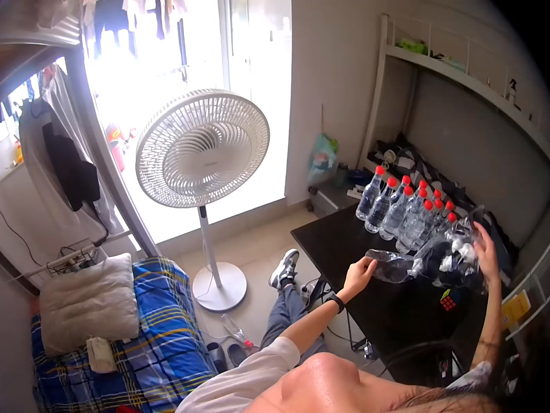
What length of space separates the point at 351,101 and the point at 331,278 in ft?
4.360

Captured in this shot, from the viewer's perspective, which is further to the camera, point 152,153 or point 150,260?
point 150,260

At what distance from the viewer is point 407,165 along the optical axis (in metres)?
1.603

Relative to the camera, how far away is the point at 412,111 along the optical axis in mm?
1899

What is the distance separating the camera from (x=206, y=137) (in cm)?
47.5

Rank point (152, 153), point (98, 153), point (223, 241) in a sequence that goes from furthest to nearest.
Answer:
point (223, 241), point (98, 153), point (152, 153)

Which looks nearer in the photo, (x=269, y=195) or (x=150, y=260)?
(x=150, y=260)

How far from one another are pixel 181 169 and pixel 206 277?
869mm

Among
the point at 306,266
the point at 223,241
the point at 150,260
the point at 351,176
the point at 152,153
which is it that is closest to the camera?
the point at 152,153

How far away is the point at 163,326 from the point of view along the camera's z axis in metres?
0.619

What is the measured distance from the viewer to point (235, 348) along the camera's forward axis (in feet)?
3.249

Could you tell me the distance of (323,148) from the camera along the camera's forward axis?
1503 millimetres

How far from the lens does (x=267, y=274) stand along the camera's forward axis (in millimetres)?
1411

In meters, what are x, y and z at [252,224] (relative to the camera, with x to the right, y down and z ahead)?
(-0.176, 0.140, 1.680)

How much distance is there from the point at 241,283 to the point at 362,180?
1.359 metres

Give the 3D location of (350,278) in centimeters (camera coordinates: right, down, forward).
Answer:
(22.3, 20.4, 56.2)

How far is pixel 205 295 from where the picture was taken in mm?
1229

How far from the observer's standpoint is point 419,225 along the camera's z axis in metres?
0.613

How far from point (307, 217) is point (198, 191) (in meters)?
1.364

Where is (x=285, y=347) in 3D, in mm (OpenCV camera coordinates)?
(31, 292, 370)

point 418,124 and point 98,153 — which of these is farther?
point 418,124

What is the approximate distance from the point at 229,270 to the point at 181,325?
697 millimetres

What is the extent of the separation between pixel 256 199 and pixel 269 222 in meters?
0.217
